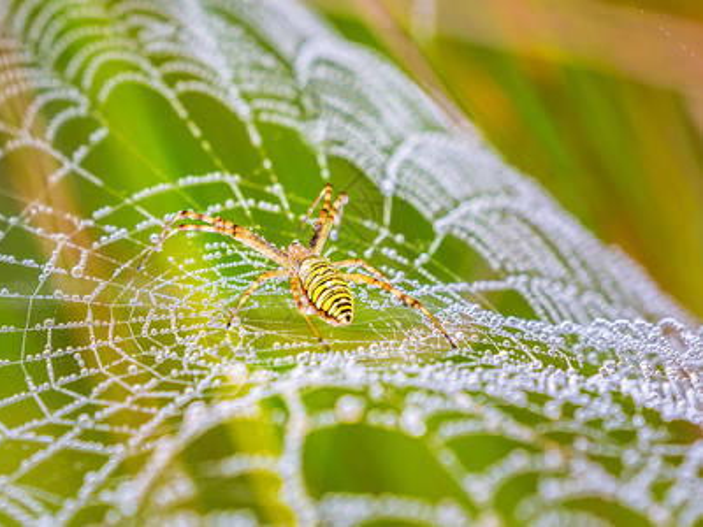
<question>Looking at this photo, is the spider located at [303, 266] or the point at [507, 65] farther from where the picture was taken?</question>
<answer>point at [507, 65]</answer>
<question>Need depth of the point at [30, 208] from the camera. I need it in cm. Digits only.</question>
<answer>15.9</answer>
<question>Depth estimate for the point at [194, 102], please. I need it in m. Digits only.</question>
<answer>0.179</answer>
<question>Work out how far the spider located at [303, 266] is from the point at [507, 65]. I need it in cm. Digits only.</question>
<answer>5.0</answer>
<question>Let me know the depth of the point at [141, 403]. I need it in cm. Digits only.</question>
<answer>12.9</answer>
